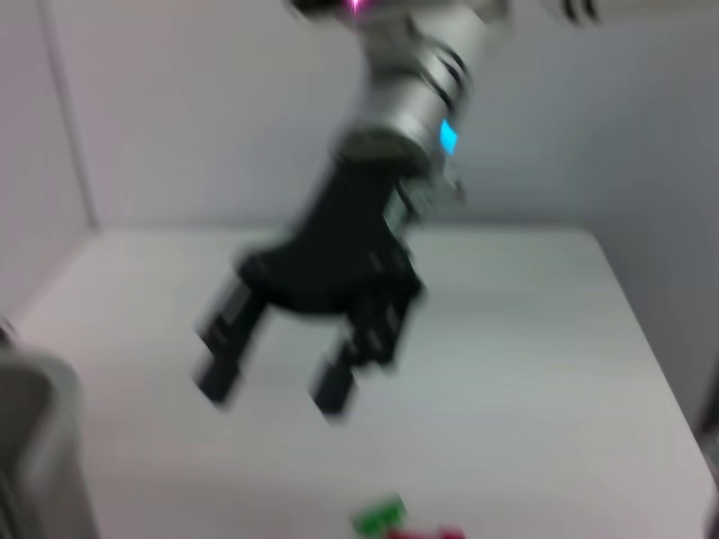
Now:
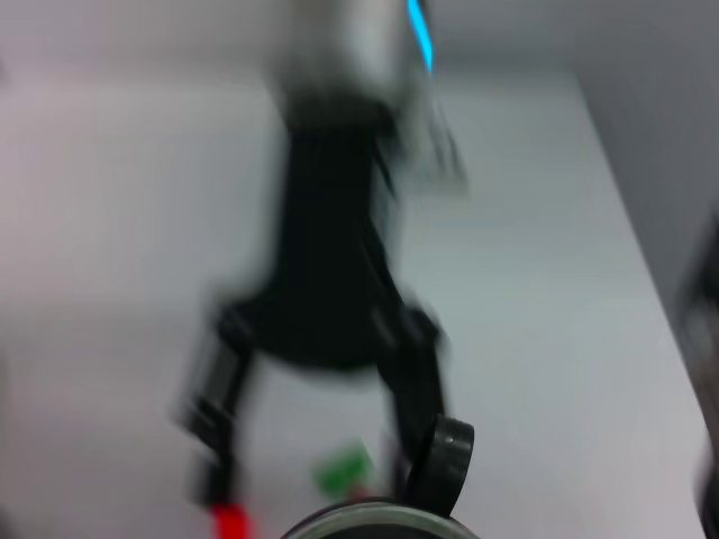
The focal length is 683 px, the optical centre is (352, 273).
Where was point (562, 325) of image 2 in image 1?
[591, 421]
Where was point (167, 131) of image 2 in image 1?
[230, 263]
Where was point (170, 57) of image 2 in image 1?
[233, 203]
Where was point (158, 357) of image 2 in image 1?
[225, 451]
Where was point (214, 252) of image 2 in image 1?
[272, 361]
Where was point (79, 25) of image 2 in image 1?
[159, 178]
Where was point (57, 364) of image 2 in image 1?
[137, 458]
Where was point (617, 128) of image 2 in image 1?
[631, 256]
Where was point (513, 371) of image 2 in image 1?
[549, 462]
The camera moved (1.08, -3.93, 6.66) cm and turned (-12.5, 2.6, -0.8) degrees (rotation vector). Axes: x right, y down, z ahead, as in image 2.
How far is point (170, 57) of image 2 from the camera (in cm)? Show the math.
In image 1: (233, 203)
Lens distortion: small
Corrected for the turn = (233, 203) rotated by (12.5, -2.6, 0.8) degrees = (196, 43)
Shift in x = 196 - 170 = 26 px
Pixels from centre = 196 - 352 = -156 px
Depth = (focal length * move right - pixels from centre * move ahead) / shift = (683 * 1.08 - (-156) * 6.66) / 26 = (737.64 - (-1038.96)) / 26 = 1776.6 / 26 = 68.3 cm
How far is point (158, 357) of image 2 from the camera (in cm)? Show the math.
In image 1: (225, 451)
Lens distortion: small
Corrected for the turn = (225, 451) rotated by (12.5, -2.6, 0.8) degrees = (196, 297)
Shift in y = 297 - 357 = -60 px
Pixels from centre = 297 - 273 = 24 px
Depth = (focal length * move down - pixels from centre * move ahead) / shift = (683 * (-3.93) - 24 * 6.66) / (-60) = (-2684.19 - 159.84) / (-60) = -2844.03 / (-60) = 47.4 cm
